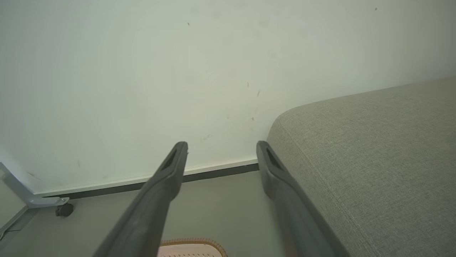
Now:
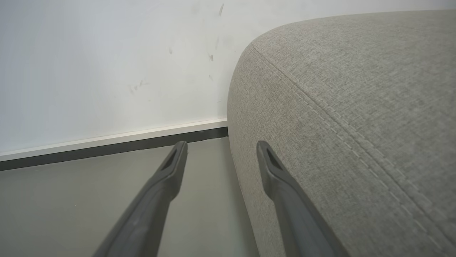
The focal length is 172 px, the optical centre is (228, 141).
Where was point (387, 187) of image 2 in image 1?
[323, 185]
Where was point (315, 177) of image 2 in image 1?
[305, 185]
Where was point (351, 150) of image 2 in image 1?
[315, 175]
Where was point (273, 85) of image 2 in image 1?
[290, 147]
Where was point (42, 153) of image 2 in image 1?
[139, 182]
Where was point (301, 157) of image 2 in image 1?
[301, 178]
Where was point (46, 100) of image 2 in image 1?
[151, 148]
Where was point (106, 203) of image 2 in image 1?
[185, 215]
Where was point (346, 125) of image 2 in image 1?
[314, 166]
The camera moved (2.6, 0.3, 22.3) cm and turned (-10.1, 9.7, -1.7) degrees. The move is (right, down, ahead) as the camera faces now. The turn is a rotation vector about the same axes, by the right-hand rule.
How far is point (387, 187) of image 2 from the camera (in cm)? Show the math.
In image 1: (323, 185)
Lens distortion: too large to triangulate
Depth ≈ 7.7 cm
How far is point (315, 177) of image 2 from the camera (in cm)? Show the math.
In image 1: (305, 185)
Lens distortion: small
Without the rotation = (305, 185) rotated by (10.1, -9.7, 1.7) degrees = (270, 154)
Shift in x = 270 - 315 = -45 px
Pixels from centre = 270 - 228 = 42 px
Depth = (focal length · move right - pixels from centre · move ahead) / shift = (172 · 2.6 - 42 · 22.3) / (-45) = (447.2 - 936.6) / (-45) = -489.4 / (-45) = 10.9 cm
